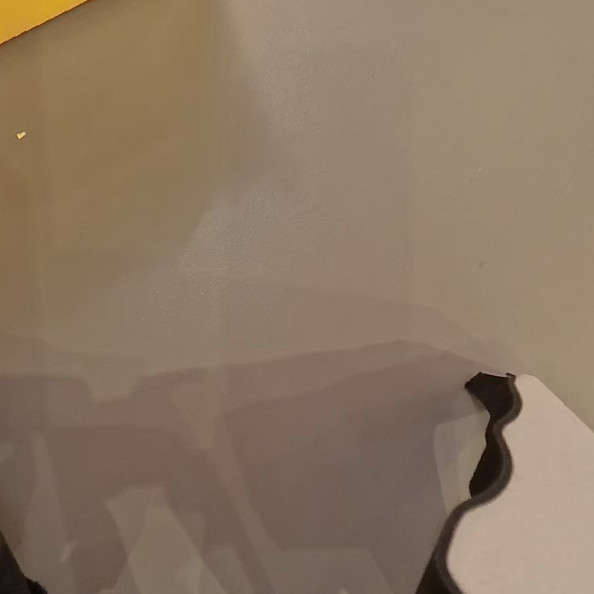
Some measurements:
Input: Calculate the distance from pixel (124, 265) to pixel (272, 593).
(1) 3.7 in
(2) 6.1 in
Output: (1) 3.7 in
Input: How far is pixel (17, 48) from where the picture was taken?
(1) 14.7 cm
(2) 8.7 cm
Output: (1) 14.7 cm
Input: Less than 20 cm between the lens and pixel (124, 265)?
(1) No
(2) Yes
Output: (2) Yes
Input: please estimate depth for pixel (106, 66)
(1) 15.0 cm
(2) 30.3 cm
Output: (1) 15.0 cm
